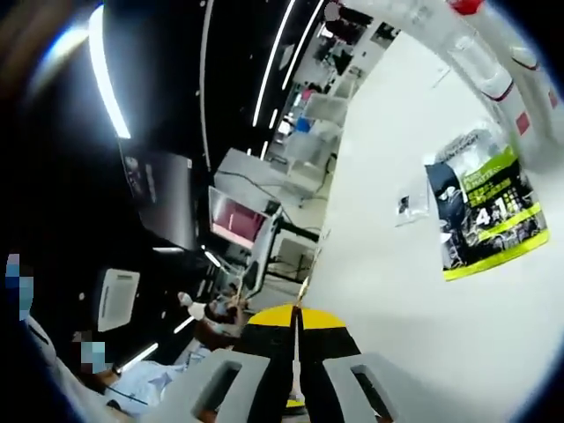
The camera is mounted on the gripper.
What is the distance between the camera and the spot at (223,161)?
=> approx. 4.258 metres
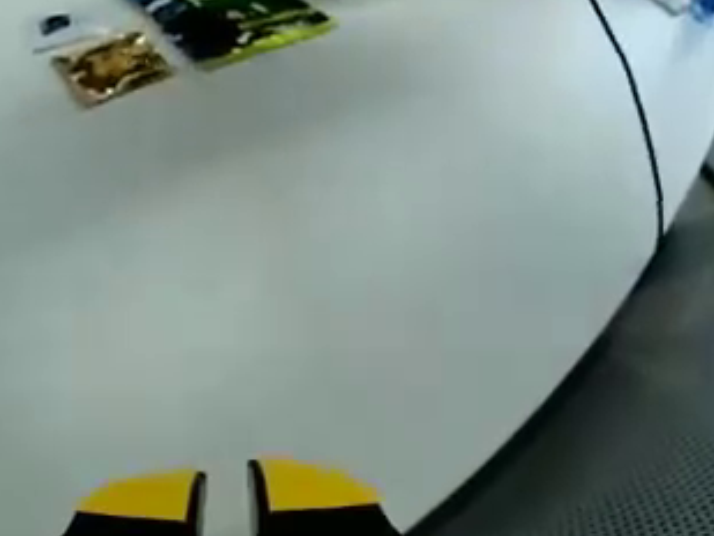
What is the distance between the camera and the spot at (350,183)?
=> approx. 0.237 metres
